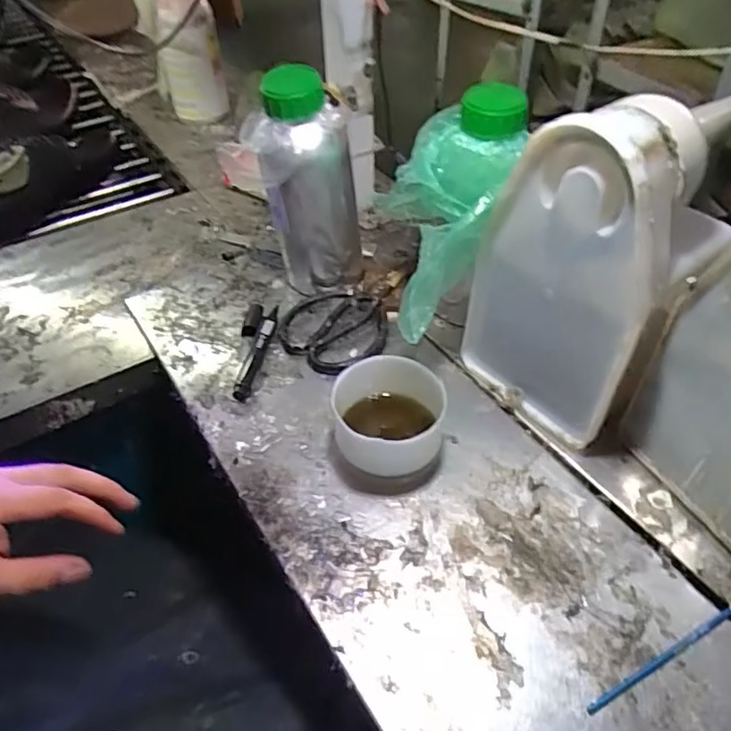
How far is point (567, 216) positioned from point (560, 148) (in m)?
0.046

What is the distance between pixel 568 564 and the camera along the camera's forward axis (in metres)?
0.448

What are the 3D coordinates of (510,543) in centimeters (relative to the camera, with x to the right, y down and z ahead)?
(11.0, 13.5, 46.1)

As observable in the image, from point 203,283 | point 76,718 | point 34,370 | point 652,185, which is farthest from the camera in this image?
point 203,283

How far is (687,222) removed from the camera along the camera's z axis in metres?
0.492

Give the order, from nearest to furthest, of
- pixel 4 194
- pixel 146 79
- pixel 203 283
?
1. pixel 203 283
2. pixel 4 194
3. pixel 146 79

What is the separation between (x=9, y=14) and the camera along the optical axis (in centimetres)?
168.5

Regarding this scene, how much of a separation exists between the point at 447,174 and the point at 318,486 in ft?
0.909

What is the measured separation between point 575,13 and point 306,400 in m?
1.127

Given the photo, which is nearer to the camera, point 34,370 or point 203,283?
point 34,370

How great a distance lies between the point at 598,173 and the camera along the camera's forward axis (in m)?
0.405

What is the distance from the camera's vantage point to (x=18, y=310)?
68.6 cm

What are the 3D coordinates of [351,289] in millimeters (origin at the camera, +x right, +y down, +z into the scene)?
(-15, -81, 651)

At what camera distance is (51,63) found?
4.617 feet

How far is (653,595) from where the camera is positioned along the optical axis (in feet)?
1.412

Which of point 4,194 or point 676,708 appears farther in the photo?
point 4,194

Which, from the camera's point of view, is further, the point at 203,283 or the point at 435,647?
the point at 203,283

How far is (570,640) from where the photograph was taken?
410 millimetres

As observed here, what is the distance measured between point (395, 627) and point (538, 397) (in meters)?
0.246

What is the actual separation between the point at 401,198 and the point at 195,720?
463 millimetres

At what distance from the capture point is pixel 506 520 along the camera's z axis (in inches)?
18.64

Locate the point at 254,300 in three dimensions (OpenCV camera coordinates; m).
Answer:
(-0.122, -0.071, 0.670)

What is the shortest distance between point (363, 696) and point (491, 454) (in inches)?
8.55
